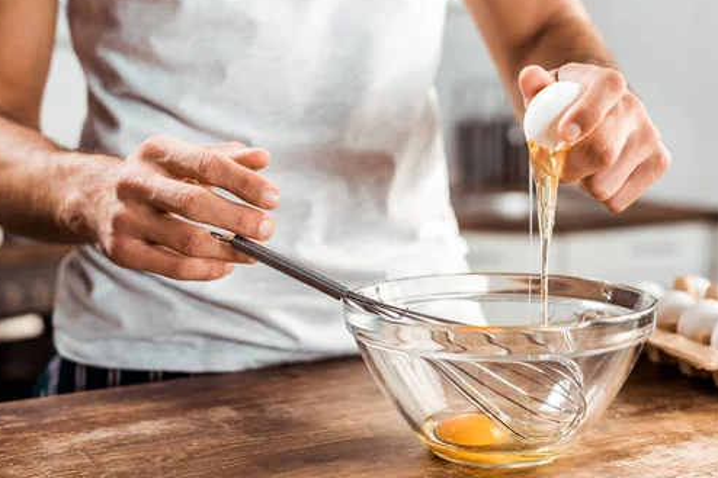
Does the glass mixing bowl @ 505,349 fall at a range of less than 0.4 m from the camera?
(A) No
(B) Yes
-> A
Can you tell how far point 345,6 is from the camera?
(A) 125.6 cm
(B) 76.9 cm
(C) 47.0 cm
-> A
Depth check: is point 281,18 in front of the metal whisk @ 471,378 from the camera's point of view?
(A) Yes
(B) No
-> B
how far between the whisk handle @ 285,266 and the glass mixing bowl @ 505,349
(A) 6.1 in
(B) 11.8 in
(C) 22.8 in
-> A
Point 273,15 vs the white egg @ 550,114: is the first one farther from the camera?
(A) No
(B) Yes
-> B
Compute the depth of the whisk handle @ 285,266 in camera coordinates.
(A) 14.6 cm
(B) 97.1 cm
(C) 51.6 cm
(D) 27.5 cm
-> B
